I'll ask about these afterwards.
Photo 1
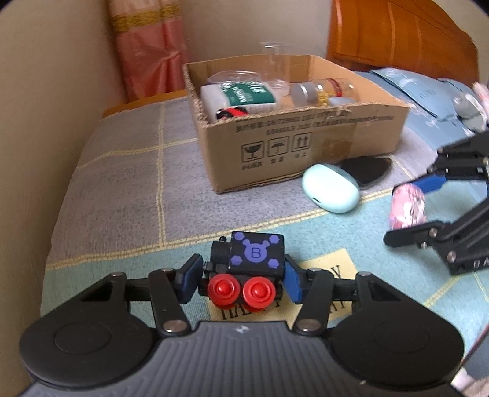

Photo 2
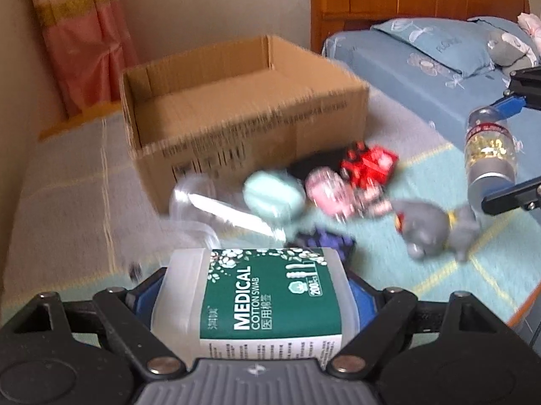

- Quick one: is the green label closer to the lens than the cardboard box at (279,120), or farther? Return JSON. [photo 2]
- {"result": "closer"}
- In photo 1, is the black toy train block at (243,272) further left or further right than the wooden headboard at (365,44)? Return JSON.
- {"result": "left"}
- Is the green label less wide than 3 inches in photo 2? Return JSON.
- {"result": true}
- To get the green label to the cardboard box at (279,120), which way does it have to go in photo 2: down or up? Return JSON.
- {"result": "up"}
